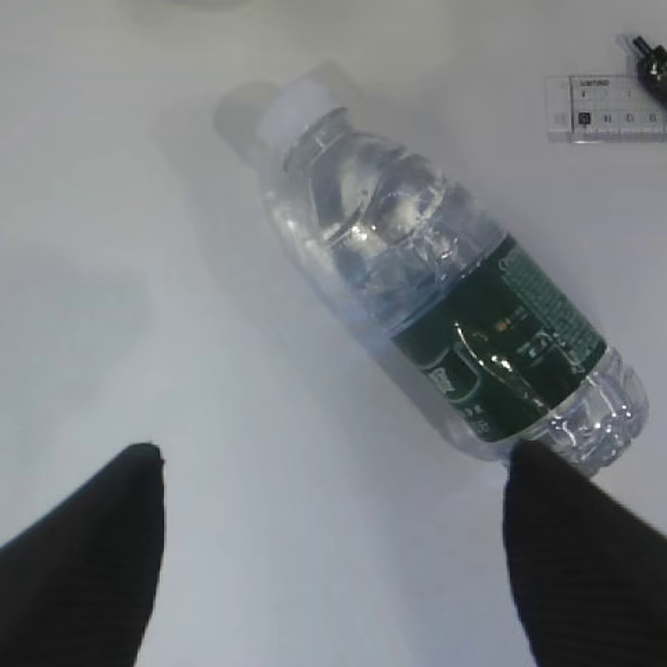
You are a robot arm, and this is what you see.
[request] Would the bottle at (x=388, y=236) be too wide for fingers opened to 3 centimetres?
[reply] Yes.
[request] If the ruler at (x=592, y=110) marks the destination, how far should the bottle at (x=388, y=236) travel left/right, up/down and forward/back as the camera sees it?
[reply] 9.3 centimetres right, 6.0 centimetres up, 5.7 centimetres forward.
